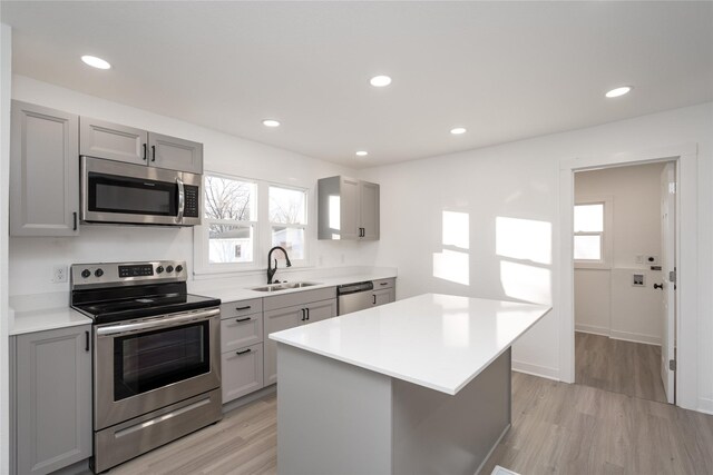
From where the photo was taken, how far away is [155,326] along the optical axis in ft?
7.34

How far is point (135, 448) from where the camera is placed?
2146 mm

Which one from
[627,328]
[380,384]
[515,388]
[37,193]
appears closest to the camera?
[380,384]

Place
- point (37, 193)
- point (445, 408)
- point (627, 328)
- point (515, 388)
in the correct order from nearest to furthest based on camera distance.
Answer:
point (445, 408) < point (37, 193) < point (515, 388) < point (627, 328)

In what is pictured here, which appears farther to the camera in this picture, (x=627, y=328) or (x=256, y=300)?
(x=627, y=328)

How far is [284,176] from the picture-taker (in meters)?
3.97

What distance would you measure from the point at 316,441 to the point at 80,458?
1517 mm

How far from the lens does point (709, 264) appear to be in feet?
8.79

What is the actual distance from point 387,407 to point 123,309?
1.80 meters

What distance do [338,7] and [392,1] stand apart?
0.83 feet

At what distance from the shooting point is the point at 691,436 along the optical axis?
2.38 meters

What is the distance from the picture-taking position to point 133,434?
84.3 inches

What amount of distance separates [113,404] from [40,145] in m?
1.62

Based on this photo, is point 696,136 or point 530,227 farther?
point 530,227

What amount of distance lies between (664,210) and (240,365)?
4026 millimetres

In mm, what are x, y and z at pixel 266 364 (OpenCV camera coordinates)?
(-787, 1115, 3000)

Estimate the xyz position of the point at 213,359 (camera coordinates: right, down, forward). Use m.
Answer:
(-1.08, 0.92, 2.57)

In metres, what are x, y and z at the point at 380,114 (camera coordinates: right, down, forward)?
(0.20, -1.05, 2.90)

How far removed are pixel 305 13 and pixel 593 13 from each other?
1372mm

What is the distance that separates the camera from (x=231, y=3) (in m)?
1.57

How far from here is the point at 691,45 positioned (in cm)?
188

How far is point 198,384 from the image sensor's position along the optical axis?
247 cm

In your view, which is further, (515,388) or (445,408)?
(515,388)
